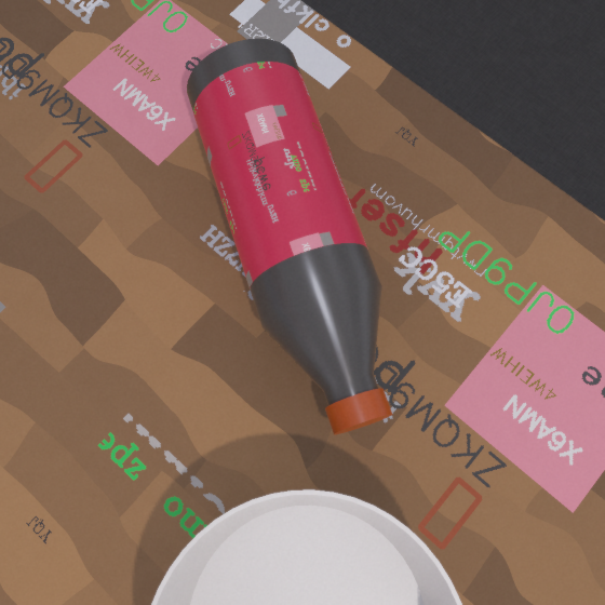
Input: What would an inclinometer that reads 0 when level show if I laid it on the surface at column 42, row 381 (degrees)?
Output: 0
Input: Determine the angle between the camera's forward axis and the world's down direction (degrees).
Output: 16
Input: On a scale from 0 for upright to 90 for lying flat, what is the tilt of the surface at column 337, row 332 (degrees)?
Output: 65
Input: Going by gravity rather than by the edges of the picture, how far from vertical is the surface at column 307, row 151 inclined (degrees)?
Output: 60
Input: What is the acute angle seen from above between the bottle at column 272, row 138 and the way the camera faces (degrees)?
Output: 16
